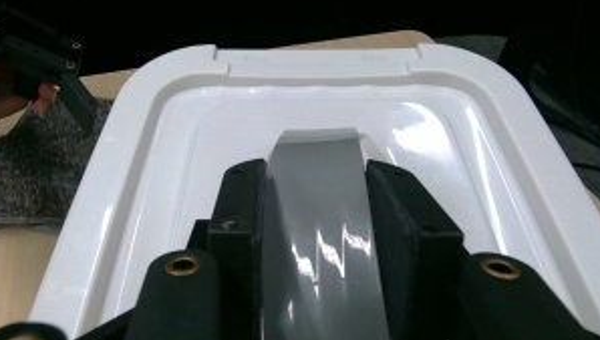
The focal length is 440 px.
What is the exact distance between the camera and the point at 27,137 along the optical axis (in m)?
0.36

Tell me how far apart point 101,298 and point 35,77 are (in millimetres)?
241

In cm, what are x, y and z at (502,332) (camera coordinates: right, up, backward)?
(2.5, -2.0, -5.7)

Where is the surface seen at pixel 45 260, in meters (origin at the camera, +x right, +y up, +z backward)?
(-0.198, -0.071, -0.328)

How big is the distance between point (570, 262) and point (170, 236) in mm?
113

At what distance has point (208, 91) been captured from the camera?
19.3cm

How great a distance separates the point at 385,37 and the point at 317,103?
44.4 cm

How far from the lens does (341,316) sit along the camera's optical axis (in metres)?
0.08

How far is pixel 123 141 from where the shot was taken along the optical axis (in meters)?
0.16

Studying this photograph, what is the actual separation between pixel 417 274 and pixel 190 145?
121 millimetres

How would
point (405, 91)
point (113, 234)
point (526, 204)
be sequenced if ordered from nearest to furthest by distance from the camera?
point (113, 234) < point (526, 204) < point (405, 91)

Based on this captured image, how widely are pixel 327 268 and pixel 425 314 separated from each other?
0.02 m

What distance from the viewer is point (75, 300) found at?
0.10 m

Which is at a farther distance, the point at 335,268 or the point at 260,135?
the point at 260,135

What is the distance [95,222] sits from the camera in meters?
0.12

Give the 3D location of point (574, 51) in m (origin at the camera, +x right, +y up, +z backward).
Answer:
(0.874, 0.380, -1.442)

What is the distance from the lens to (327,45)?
571 millimetres

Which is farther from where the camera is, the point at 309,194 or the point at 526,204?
the point at 526,204

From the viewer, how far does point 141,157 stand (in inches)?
6.43

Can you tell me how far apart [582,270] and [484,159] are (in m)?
0.07

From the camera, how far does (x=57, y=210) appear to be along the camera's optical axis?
1.114 ft

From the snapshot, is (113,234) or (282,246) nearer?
(282,246)

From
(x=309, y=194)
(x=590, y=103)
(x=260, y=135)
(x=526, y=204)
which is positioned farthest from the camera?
(x=590, y=103)
